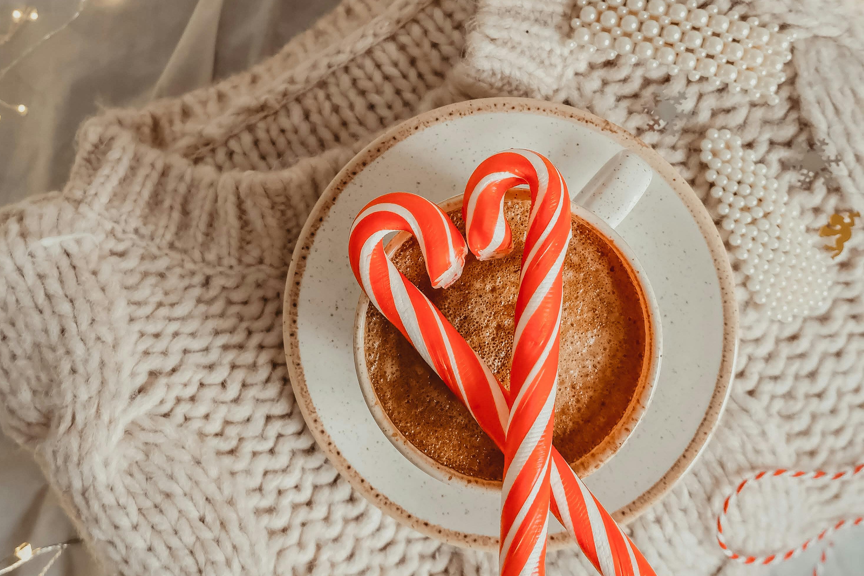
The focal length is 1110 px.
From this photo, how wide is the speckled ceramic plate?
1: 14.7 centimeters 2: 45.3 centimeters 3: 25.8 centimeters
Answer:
1
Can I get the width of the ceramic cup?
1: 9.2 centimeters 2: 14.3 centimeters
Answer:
1
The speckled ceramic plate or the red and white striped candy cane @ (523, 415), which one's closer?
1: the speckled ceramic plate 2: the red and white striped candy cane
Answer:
2
